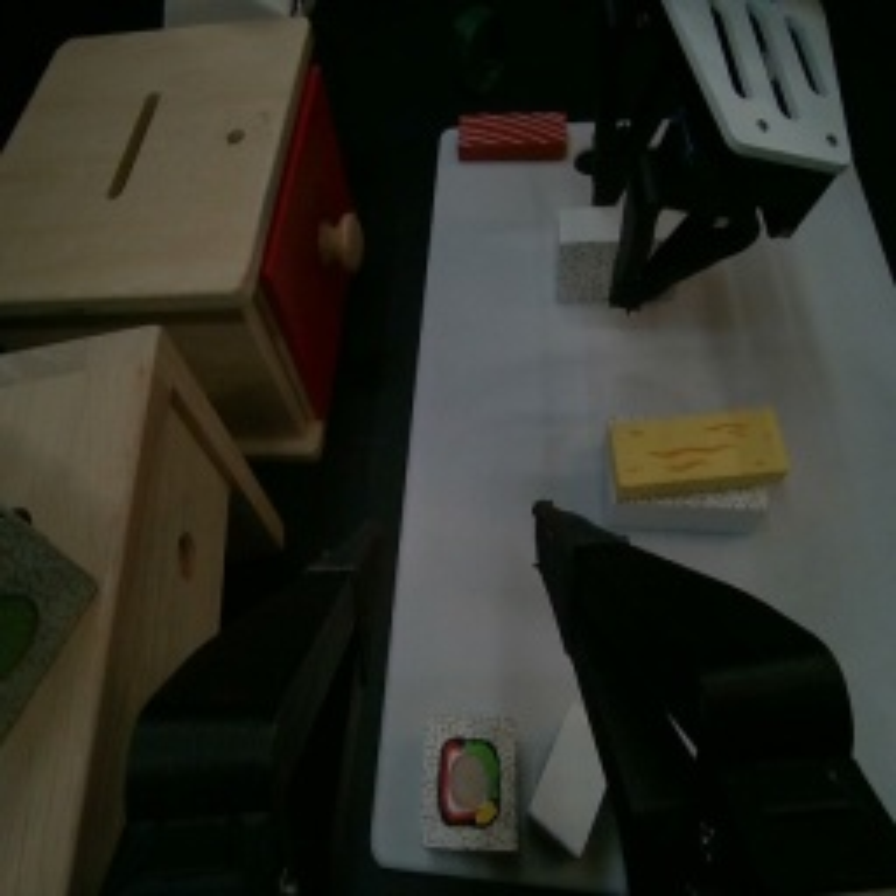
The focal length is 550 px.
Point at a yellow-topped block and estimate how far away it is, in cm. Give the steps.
Pixel: (733, 449)
Endpoints: (614, 460), (782, 446)
Size in pixels = sqrt((782 - 614)^2 + (460 - 446)^2) = 169 px
Real size: about 7.3 cm
Depth = focal length * real size / size in pixels = 550 * 7.3 / 169 = 23.8 cm
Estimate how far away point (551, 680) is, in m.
0.242
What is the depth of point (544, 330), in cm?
30.9
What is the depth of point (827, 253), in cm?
30.7
